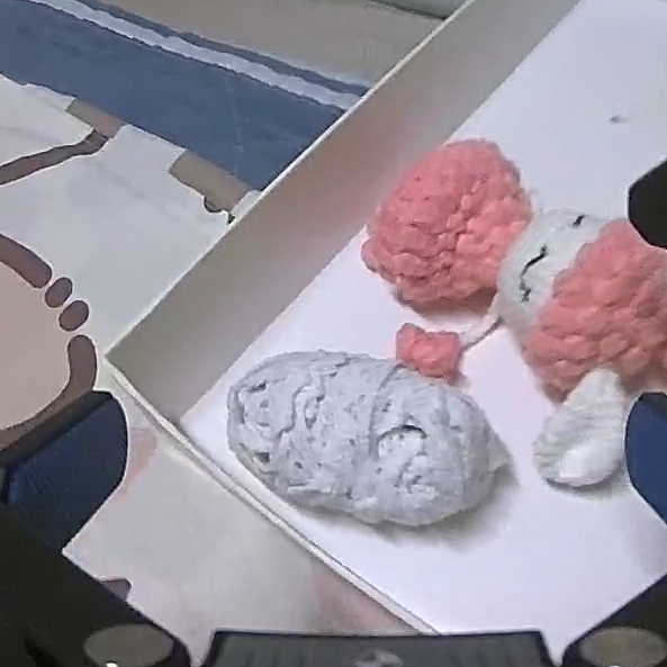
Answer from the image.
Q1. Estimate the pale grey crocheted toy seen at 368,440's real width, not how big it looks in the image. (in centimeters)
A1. About 4.5 centimeters.

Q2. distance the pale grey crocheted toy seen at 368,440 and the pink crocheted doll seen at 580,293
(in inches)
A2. About 2.9 inches.

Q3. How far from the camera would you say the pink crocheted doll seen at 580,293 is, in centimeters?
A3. About 23.4 centimeters.

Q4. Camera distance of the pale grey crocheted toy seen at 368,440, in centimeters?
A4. About 22.6 centimeters.

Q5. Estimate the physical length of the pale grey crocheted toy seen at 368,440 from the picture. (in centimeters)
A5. About 8.1 centimeters.

